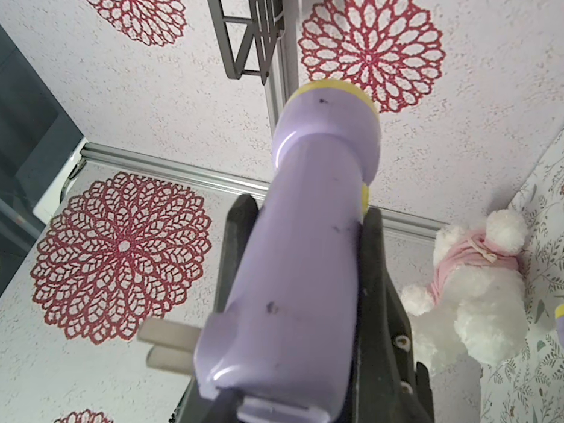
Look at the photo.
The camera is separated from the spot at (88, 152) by 102.1 cm.
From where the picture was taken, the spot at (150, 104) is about 81.1 cm away.
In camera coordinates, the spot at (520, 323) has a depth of 43.2 cm.
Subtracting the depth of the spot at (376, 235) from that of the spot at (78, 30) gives 57.8 cm.
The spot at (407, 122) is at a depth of 63.4 cm.
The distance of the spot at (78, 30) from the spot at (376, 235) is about 74.6 cm.
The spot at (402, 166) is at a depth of 73.0 cm.
